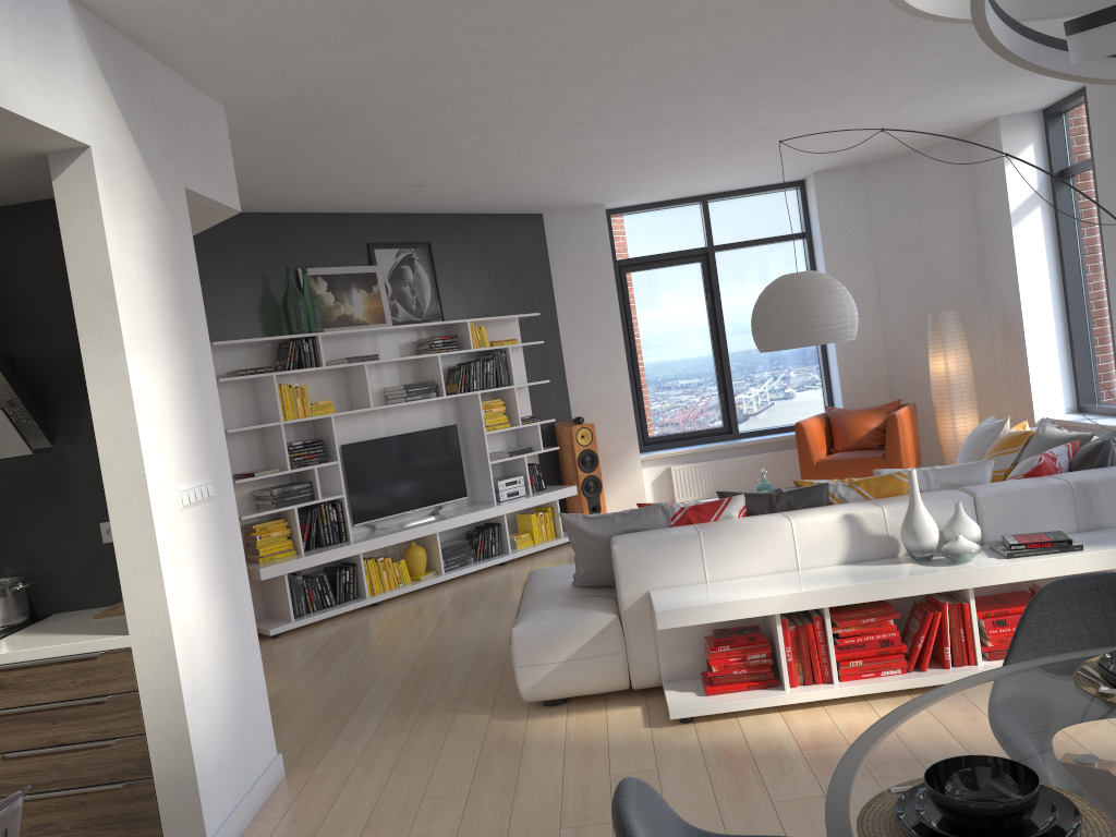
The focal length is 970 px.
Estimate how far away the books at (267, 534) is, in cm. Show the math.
Endpoints: (244, 535), (290, 531)
Physical span ≈ 33.1 cm
Span in pixels = √((290 − 244)² + (535 − 531)²) = 46 px
Depth = focal length × physical span ÷ span in pixels = 970 × 33.1 ÷ 46 = 698.0 cm
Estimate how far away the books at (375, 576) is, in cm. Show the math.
Endpoints: (369, 558), (377, 594)
Physical span ≈ 27.7 cm
Span in pixels = √((377 − 369)² + (594 − 558)²) = 37 px
Depth = focal length × physical span ÷ span in pixels = 970 × 27.7 ÷ 37 = 726.2 cm
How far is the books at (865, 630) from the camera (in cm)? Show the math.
Endpoints: (833, 633), (896, 626)
Physical span ≈ 27.2 cm
Span in pixels = √((896 − 833)² + (633 − 626)²) = 63 px
Depth = focal length × physical span ÷ span in pixels = 970 × 27.2 ÷ 63 = 418.8 cm
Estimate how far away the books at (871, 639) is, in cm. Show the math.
Endpoints: (833, 643), (900, 637)
Physical span ≈ 28.7 cm
Span in pixels = √((900 − 833)² + (643 − 637)²) = 67 px
Depth = focal length × physical span ÷ span in pixels = 970 × 28.7 ÷ 67 = 415.5 cm
